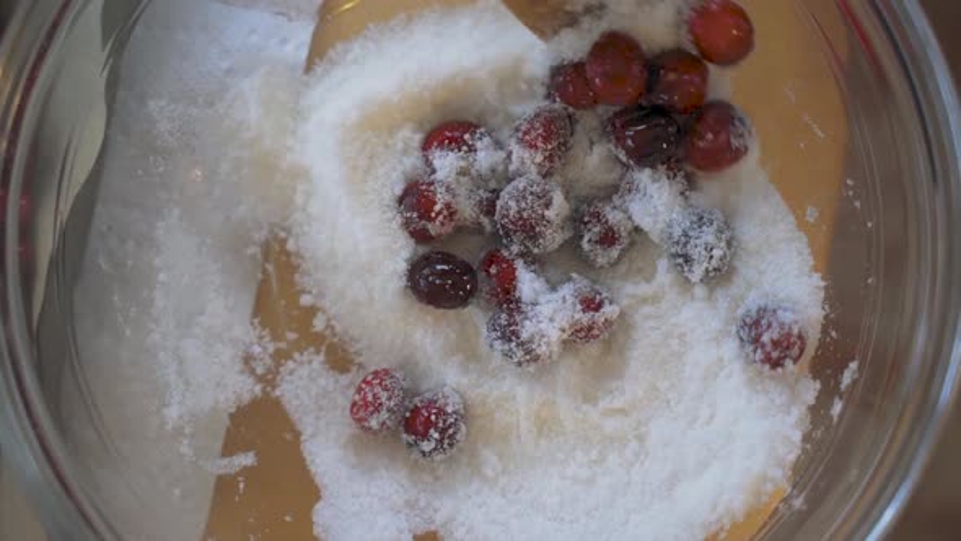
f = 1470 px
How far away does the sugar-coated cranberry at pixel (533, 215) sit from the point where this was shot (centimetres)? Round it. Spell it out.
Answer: thirty-one centimetres
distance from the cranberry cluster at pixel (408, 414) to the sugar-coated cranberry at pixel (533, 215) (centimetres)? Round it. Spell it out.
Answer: five centimetres
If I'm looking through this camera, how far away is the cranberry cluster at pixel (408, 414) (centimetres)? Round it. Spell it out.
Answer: thirty-two centimetres
